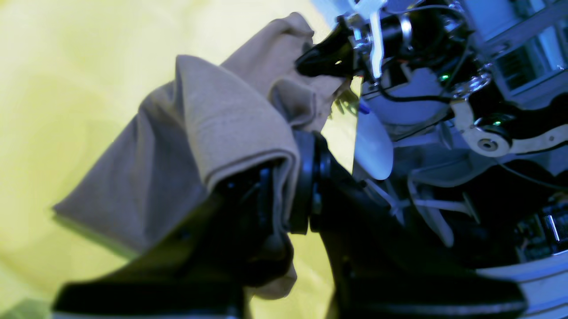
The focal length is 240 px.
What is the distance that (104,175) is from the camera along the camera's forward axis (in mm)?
149

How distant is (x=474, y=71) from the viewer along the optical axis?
1.278 ft

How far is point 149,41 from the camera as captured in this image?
213 mm

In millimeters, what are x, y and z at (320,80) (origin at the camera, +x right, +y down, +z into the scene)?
(53, -137, 404)

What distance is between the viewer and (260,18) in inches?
14.63

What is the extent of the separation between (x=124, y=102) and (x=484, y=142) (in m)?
0.505

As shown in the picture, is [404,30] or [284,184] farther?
[404,30]

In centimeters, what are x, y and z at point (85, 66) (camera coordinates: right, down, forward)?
(-14.2, -6.7, 16.7)

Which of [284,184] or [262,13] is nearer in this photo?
[284,184]

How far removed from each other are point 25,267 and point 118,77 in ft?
0.437

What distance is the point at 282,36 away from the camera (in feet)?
1.274

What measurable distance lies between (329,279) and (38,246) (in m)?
0.228

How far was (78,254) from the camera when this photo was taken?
0.434ft

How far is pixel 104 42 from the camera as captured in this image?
184 millimetres

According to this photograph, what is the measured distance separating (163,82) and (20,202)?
13.0 centimetres

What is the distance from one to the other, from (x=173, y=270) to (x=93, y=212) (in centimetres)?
12.6

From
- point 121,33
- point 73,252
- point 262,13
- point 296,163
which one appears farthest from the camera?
point 262,13

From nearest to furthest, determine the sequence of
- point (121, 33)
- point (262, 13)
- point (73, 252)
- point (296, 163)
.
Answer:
1. point (296, 163)
2. point (73, 252)
3. point (121, 33)
4. point (262, 13)

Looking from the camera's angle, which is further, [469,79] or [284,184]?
[469,79]

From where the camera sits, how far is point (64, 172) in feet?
0.453

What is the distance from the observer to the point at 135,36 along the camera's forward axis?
0.205 m

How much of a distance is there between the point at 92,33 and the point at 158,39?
0.053m

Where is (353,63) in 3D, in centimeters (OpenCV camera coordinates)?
(10.6, -16.3, 39.8)
